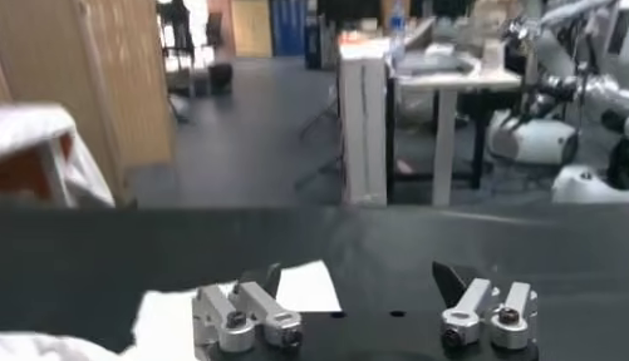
Prompt: quick check: the sleeve located at [305, 288] or the point at [320, 84] closer to cam?
Response: the sleeve located at [305, 288]

Prompt: Tell me the distance between the camera and the point at [32, 128].
Response: 1.02 metres

Prompt: Say how far the point at [32, 128] is from the sleeve located at [305, 288].
Response: 0.95 metres

